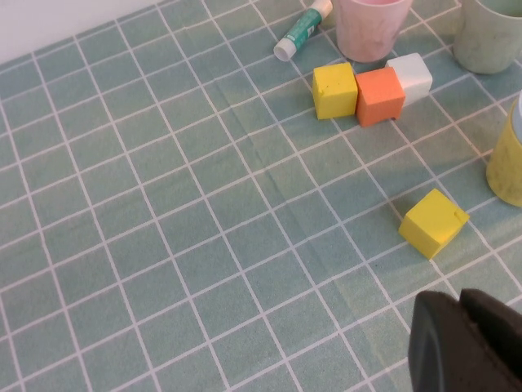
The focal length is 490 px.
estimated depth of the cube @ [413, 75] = 452 mm
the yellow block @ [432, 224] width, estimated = 46 mm
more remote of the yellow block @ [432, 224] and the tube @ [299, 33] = the tube
